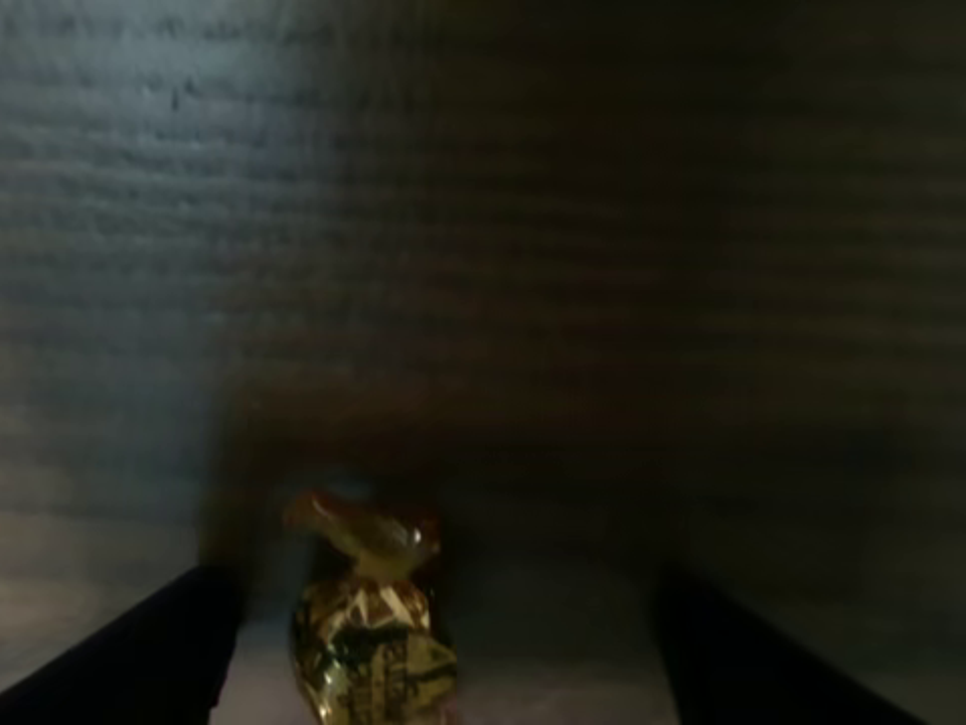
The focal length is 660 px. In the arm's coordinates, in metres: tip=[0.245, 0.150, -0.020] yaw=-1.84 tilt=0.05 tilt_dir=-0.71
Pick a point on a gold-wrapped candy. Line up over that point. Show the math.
Gold-wrapped candy: at (373, 663)
Where the gripper would land: (455, 571)
Gap right in the image ≈ -0.011 m
Gap up in the image ≈ 0.004 m
Image right, in the arm's axes = (cos(yaw), sin(yaw)) = (cos(-1.84), sin(-1.84)) = (-0.266, -0.964)
Image up, in the arm's axes = (-sin(yaw), cos(yaw)) = (0.964, -0.266)
Move = gap right × image right + gap up × image up = -0.011 × (-0.266, -0.964) + 0.004 × (0.964, -0.266) = (0.007, 0.010) m
New position = tip + move = (0.245, 0.150) + (0.007, 0.010) = (0.252, 0.160) m
Distance to move = √(0.007² + 0.010²) = 0.012 m
Lined up to begin with (within 0.02 m)? 0.012 < 0.02, so yes
